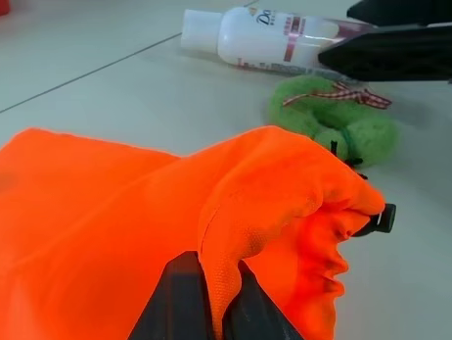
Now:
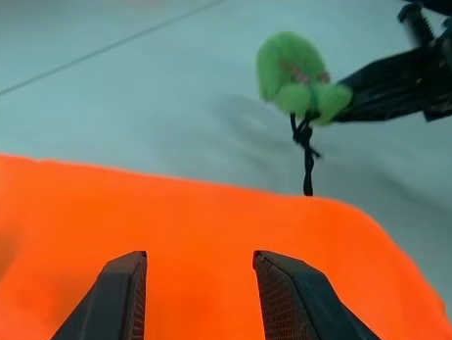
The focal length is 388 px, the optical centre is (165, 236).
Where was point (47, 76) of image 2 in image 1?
[106, 76]
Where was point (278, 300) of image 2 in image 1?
on the gripper
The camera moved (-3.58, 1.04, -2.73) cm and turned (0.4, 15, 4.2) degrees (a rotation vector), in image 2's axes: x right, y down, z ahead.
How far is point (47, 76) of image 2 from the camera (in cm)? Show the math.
Match in image 1: (106, 76)
Lens distortion: small
With the camera's turn undone = (106, 76) rotated by (-0.4, -15, -4.2) degrees = (-17, 75)
Disparity in x = -17 - 47 = -64 px
Pixels from centre = -17 - 165 = -182 px
Depth = (focal length * move right - pixels from centre * move ahead) / disparity = (388 * (-3.58) - (-182) * (-2.73)) / (-64) = (-1389.04 - 496.86) / (-64) = -1885.9 / (-64) = 29.5 cm
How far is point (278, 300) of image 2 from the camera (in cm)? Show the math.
Match in image 1: it moves with the camera, so can't triangulate
Depth by eye ~ 8.3 cm
